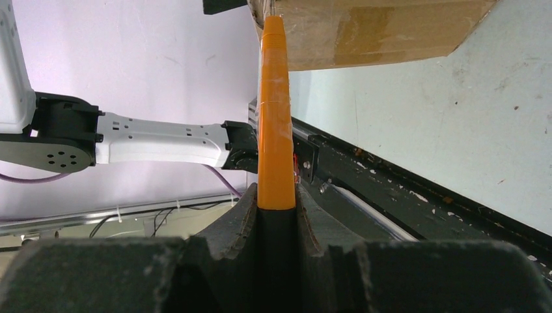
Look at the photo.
What is the direct line distance between pixel (433, 202) and pixel (331, 151)? In cm, please. Answer: 18.7cm
quick check: pixel (433, 202) or pixel (220, 71) closer to cam? Answer: pixel (433, 202)
Assess if pixel (439, 98) is at a larger distance from the camera than pixel (331, 151). Return a boolean. Answer: false
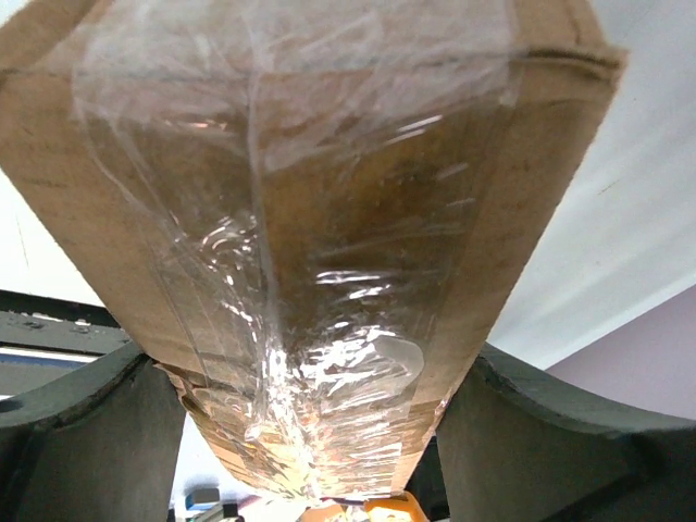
What is the direct line distance between pixel (527, 135) and pixel (16, 361)? In cm, please. Answer: 40.9cm
quick check: pixel (364, 285) or pixel (16, 361) closer to cam? Answer: pixel (364, 285)
Assess if pixel (610, 299) is at a larger distance from the camera than pixel (427, 344). Return a boolean. Answer: true
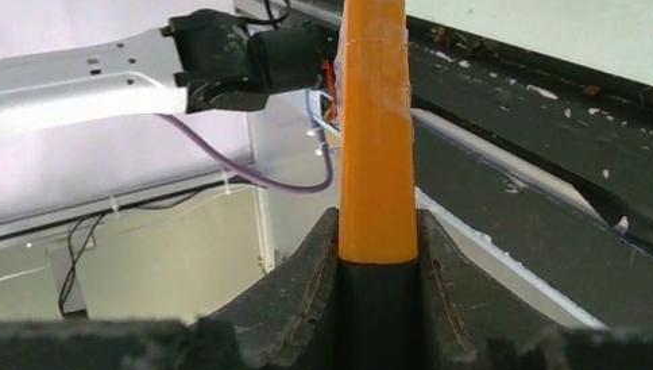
What is the direct line distance between pixel (408, 226) and pixel (479, 273)? In cm, please. Answer: 1.7cm
quick check: pixel (645, 39) or pixel (378, 323) closer to cam? Answer: pixel (378, 323)
Assess if pixel (590, 261) is at a larger distance from the camera than pixel (499, 334). Return a boolean. Answer: true
